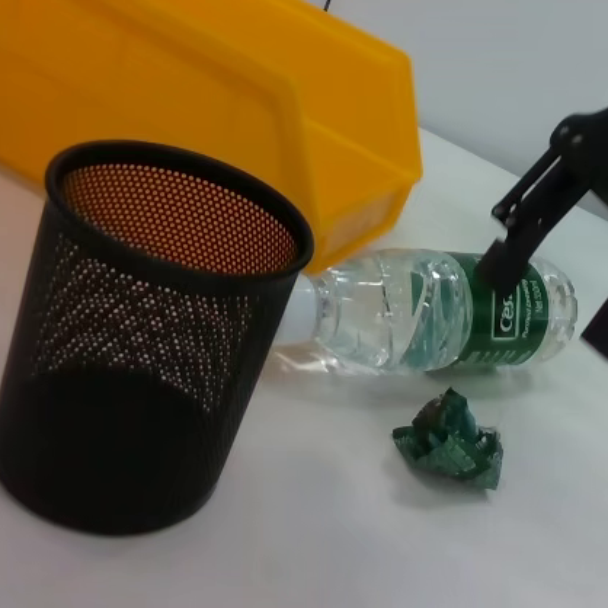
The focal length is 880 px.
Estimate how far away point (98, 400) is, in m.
0.271
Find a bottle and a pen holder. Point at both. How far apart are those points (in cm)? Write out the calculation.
Bottle: at (392, 310), depth ~ 40.9 cm
Pen holder: at (111, 349), depth ~ 26.4 cm
Gap across the image ~ 7.9 cm
Depth gap = 40.9 - 26.4 = 14.5 cm
Distance = sqrt(gap across the image**2 + depth gap**2) = sqrt(7.9**2 + 14.5**2) = 16.5 cm
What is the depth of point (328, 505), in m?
0.340
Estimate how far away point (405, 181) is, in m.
0.509
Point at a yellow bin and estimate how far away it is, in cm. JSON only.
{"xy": [117, 32], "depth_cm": 40.9}
